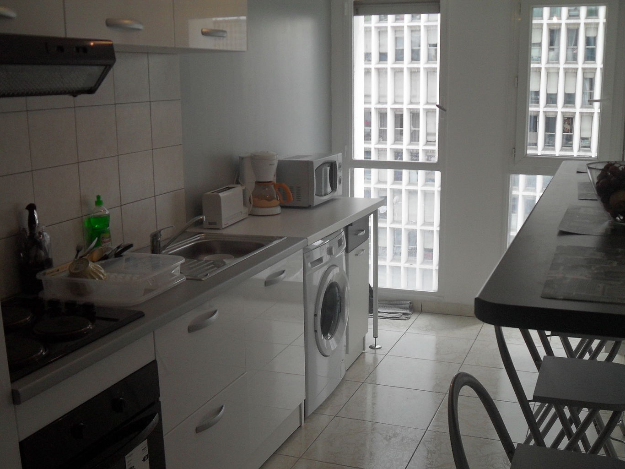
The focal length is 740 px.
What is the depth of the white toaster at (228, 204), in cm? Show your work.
Endpoints: (202, 209), (248, 209)
Physical size ≈ 23.4 cm
Size in pixels = 248 − 202 = 46 px
Distance from the camera = focal length × physical size ÷ size in pixels = 740 × 23.4 ÷ 46 = 376.4 cm
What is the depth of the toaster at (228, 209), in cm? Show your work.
Endpoints: (202, 207), (247, 207)
Physical size ≈ 23.0 cm
Size in pixels = 247 − 202 = 45 px
Distance from the camera = focal length × physical size ÷ size in pixels = 740 × 23.0 ÷ 45 = 378.2 cm
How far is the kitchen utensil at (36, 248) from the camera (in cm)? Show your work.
Endpoints: (35, 204), (34, 294)
Physical size ≈ 30.9 cm
Size in pixels = √((35 − 34)² + (294 − 204)²) = 90 px
Distance from the camera = focal length × physical size ÷ size in pixels = 740 × 30.9 ÷ 90 = 254.1 cm
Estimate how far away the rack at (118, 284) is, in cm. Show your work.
Endpoints: (42, 294), (183, 262)
Physical size ≈ 49.3 cm
Size in pixels = √((183 − 42)² + (294 − 262)²) = 145 px
Distance from the camera = focal length × physical size ÷ size in pixels = 740 × 49.3 ÷ 145 = 251.6 cm
